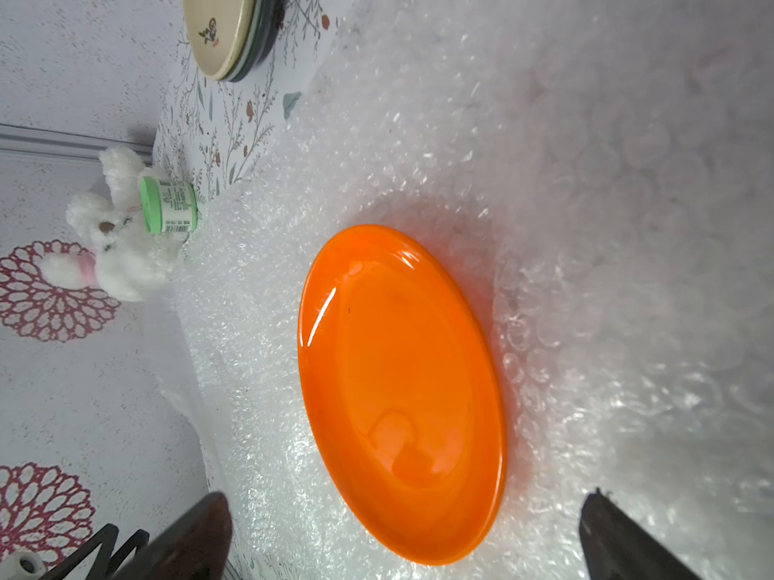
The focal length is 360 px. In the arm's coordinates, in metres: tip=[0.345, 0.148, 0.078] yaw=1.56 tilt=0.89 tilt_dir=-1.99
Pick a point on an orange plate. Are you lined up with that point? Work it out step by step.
Orange plate: pixel (397, 387)
Where the gripper would land if lowered vertically: (537, 437)
Gap right in the picture ≈ -0.073 m
Gap up in the picture ≈ 0.001 m
Picture right, in the arm's axes = (cos(yaw), sin(yaw)) = (cos(1.56), sin(1.56)) = (0.011, 1.000)
Picture up, in the arm's axes = (-sin(yaw), cos(yaw)) = (-1.000, 0.011)
Move = gap right × picture right + gap up × picture up = -0.073 × (0.011, 1.000) + 0.001 × (-1.000, 0.011) = (-0.002, -0.073) m
Target = tip + move = (0.345, 0.148) + (-0.002, -0.073) = (0.343, 0.075) m
Distance to move = √((-0.002)² + (-0.073)²) = 0.073 m
Lined up (within 0.02 m)? 0.073 ≥ 0.02, so no
